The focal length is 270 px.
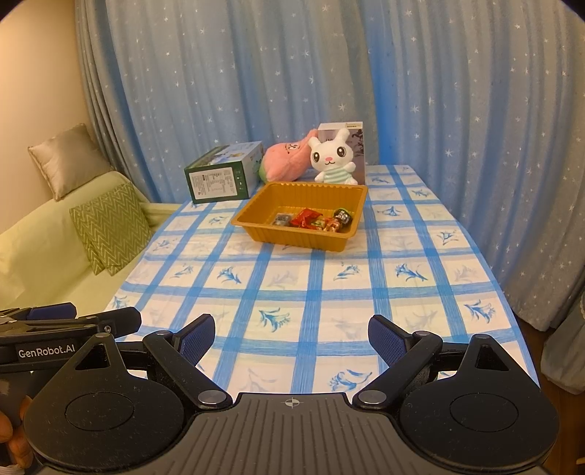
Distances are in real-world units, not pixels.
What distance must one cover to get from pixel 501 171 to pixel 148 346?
114.6 cm

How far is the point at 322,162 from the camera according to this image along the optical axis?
73.1 centimetres

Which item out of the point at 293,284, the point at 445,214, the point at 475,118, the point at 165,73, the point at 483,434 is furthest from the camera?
the point at 165,73

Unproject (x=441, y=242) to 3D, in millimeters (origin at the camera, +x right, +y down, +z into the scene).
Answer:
(329, -24, 539)

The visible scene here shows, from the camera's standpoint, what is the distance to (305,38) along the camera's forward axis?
0.788 metres

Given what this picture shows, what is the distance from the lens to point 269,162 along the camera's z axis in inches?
32.95

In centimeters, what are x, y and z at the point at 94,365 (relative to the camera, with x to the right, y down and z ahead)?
(-6.5, 3.7, 6.7)

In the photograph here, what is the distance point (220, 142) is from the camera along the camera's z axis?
3.769ft

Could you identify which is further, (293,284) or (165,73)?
(165,73)

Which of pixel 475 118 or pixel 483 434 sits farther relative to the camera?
pixel 475 118

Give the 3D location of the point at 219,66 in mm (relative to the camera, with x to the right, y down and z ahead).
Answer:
(-295, -765, 907)

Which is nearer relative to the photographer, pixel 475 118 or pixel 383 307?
pixel 383 307

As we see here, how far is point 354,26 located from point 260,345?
3.199 ft

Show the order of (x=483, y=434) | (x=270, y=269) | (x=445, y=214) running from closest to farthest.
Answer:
(x=483, y=434), (x=270, y=269), (x=445, y=214)

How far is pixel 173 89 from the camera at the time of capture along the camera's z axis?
1.075 meters

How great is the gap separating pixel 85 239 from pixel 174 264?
96.5 centimetres

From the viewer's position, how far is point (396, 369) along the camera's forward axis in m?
0.068

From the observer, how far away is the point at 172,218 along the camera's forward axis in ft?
2.641

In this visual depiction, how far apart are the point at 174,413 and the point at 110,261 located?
4.745 feet

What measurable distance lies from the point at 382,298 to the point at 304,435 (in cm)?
42.8

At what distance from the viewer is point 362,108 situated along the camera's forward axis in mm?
844

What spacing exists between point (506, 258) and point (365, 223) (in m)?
0.865

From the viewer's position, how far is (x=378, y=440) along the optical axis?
4.2cm
